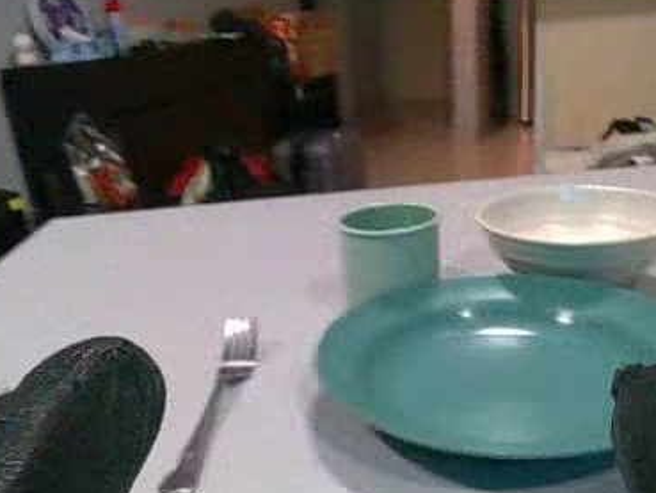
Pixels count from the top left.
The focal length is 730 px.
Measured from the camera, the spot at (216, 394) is 0.471 metres away.
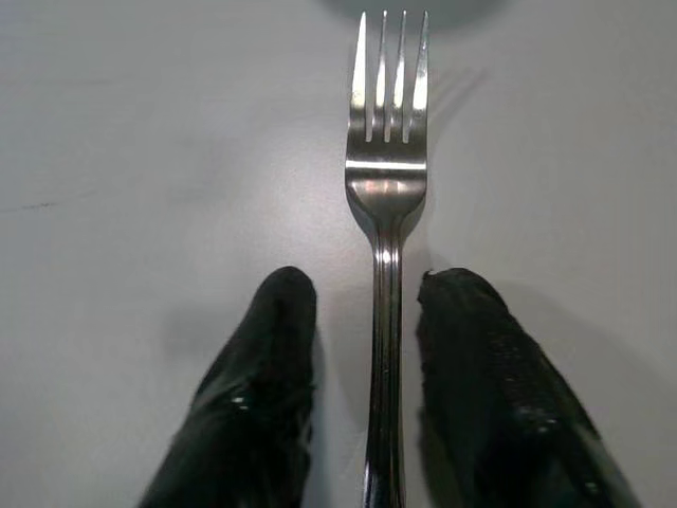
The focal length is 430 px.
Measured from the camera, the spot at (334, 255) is 0.116 metres away.
